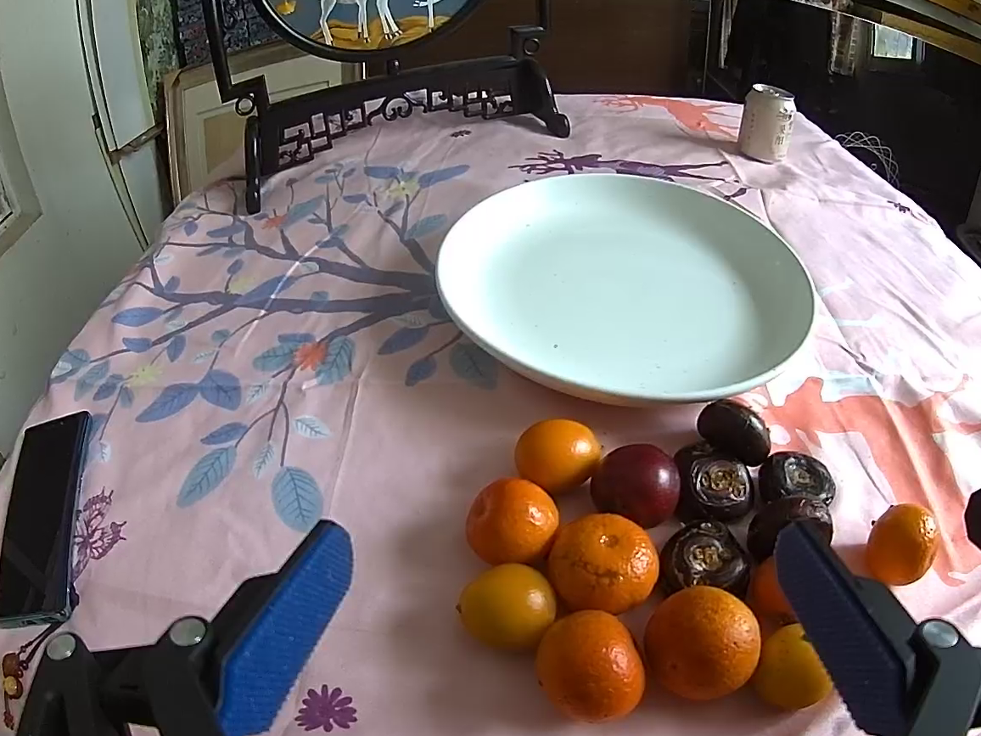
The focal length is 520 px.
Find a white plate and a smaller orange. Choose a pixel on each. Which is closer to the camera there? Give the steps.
White plate: pixel (610, 289), depth ≈ 35.9 cm
Smaller orange: pixel (558, 453), depth ≈ 23.6 cm
Depths: 23.6 < 35.9
Closer: smaller orange
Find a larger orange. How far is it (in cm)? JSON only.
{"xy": [605, 561], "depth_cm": 19.3}
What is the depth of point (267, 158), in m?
0.504
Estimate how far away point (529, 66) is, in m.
0.577
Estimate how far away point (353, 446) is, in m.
0.265
